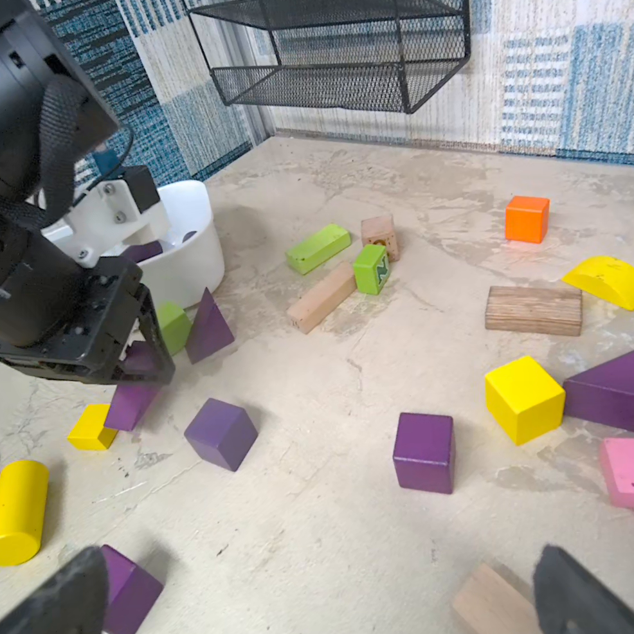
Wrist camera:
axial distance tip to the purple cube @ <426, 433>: 5 in
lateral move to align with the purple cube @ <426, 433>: right by 2 in
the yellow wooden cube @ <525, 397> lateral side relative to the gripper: right
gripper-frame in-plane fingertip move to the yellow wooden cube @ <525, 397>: right by 4 in / down by 2 in
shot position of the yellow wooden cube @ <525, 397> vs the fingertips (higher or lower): higher
